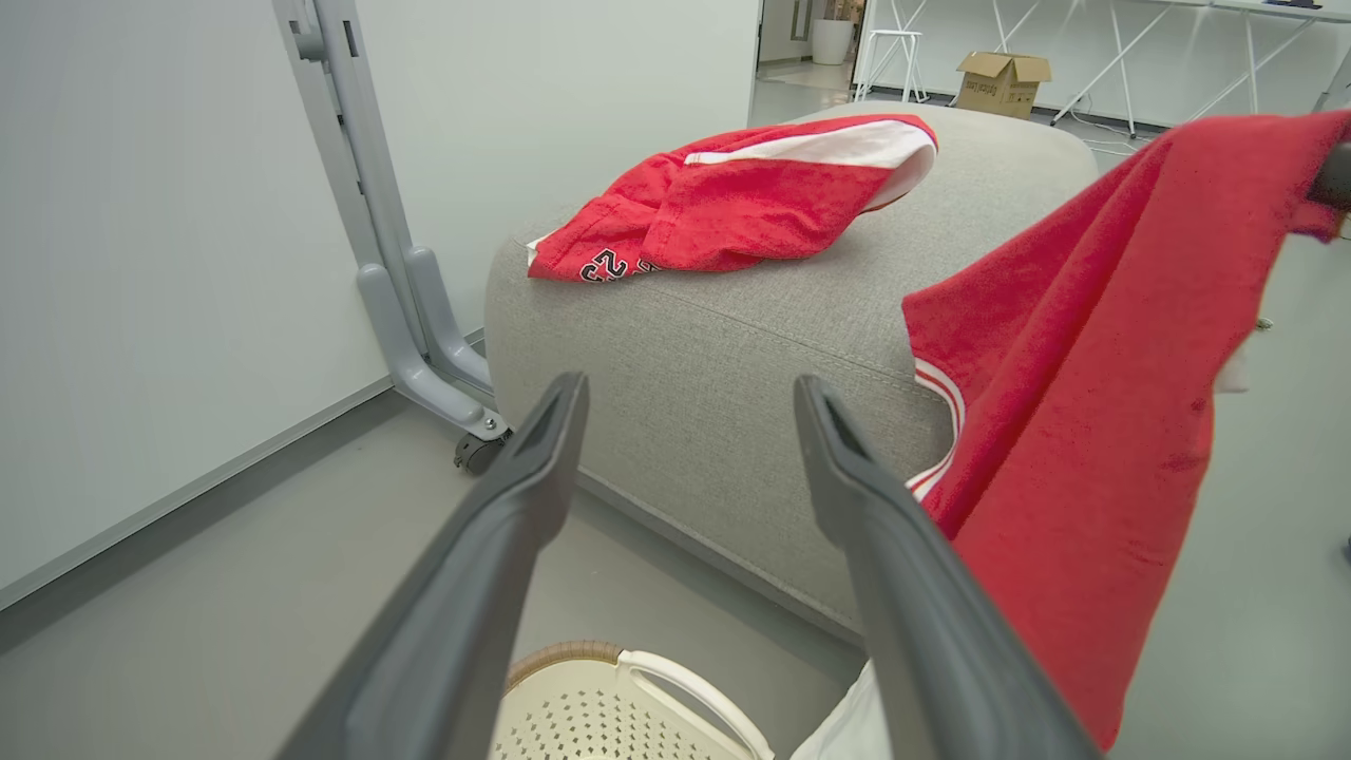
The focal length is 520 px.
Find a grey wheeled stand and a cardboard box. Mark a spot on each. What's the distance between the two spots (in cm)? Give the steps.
Grey wheeled stand: at (421, 316), depth ≈ 70.5 cm
Cardboard box: at (1002, 83), depth ≈ 249.8 cm
Difference across the image ≈ 237.9 cm
Depth difference = 249.8 − 70.5 = 179.3 cm
Total distance = √(difference across the image² + depth difference²) = √(237.9² + 179.3²) = 297.9 cm
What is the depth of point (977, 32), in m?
2.811
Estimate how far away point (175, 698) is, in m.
0.433
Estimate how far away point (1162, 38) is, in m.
2.329
